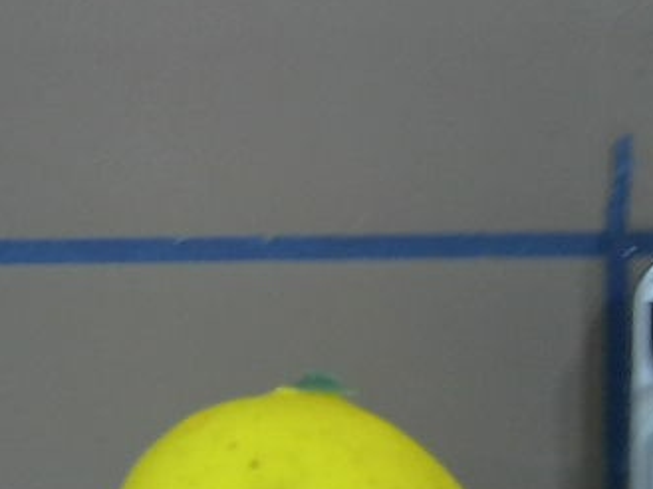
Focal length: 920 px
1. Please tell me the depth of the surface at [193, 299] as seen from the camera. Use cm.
35.1
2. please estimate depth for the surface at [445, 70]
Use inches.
14.2
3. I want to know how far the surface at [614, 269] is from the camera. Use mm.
359
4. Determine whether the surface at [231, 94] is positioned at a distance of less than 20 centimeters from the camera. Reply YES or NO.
NO
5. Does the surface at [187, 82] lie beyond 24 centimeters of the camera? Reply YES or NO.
YES
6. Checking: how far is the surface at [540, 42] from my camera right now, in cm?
36.5
